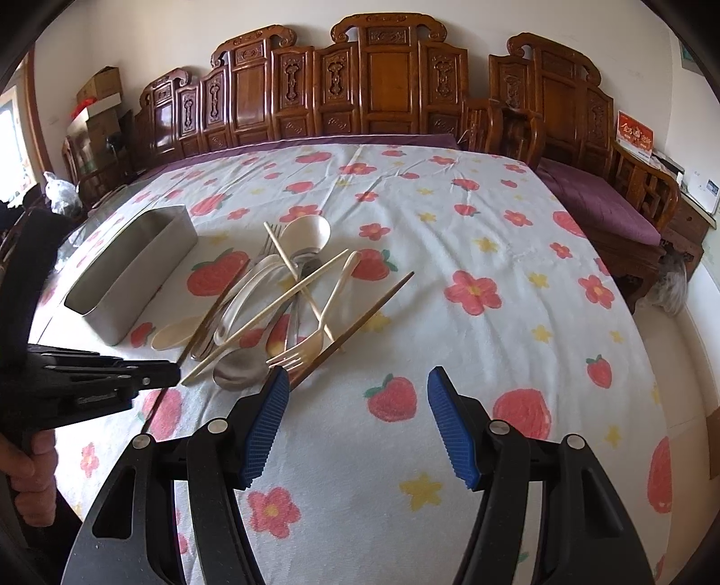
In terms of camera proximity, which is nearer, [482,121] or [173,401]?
[173,401]

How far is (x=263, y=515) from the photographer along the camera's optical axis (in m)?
0.127

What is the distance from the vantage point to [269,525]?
12.3cm

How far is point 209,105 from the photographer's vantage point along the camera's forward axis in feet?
3.583

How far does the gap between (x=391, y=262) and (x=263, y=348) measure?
0.150 meters

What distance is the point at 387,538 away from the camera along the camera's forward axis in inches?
4.62

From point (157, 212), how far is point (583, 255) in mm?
622

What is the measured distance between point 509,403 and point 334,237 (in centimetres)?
24.9

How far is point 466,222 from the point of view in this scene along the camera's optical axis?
1.073 feet

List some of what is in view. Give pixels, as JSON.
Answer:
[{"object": "purple-cushioned bench", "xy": [599, 203]}]

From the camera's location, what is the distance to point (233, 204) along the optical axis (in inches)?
16.07

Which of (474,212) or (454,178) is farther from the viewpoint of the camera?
(454,178)

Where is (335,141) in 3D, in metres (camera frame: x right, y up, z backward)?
(-0.096, 0.678, -1.014)

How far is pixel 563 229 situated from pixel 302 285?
37.7 centimetres

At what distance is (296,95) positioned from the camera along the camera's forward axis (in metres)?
1.031

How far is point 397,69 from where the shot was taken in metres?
0.888

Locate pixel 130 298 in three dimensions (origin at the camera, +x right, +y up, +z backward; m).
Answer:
(-0.255, 0.006, -0.233)

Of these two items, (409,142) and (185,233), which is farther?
(409,142)
